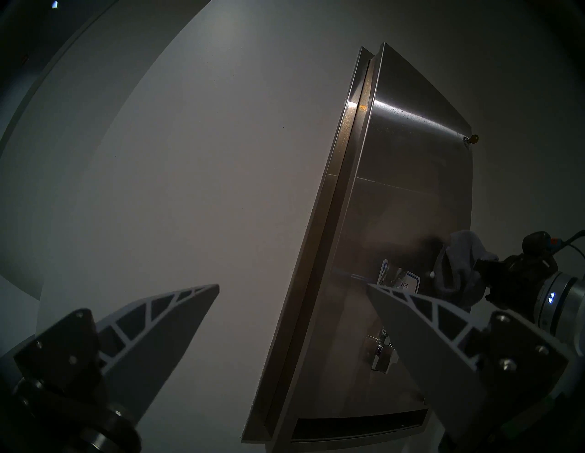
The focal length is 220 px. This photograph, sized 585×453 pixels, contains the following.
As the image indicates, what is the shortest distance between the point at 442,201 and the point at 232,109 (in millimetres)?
376

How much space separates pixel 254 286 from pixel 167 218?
0.132m

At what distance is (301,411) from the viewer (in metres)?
0.231

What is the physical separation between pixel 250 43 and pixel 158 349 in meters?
0.411

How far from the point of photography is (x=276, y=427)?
0.224 metres

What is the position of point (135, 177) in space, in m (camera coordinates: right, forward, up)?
(-0.180, 0.235, 0.057)

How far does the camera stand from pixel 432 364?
6.2cm

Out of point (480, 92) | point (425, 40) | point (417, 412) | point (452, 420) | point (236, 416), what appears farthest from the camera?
point (480, 92)

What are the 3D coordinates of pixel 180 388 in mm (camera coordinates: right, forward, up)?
(-130, 228, -189)

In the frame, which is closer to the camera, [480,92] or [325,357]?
[325,357]

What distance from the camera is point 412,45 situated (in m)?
0.502

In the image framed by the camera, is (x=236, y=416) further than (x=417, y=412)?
No

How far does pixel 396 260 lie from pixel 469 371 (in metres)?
0.279

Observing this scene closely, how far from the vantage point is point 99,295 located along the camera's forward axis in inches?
8.16

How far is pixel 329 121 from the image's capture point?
0.352 metres

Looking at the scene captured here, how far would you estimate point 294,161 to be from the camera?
1.046ft

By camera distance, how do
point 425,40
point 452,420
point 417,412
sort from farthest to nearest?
point 425,40, point 417,412, point 452,420

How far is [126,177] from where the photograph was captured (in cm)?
23.1

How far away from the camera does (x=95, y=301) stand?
0.672ft

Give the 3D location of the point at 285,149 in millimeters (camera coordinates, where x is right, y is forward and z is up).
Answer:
(-8, 315, 112)

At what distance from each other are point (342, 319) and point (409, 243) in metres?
0.157

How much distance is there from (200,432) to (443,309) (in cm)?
32.2

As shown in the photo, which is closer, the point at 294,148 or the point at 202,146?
the point at 202,146
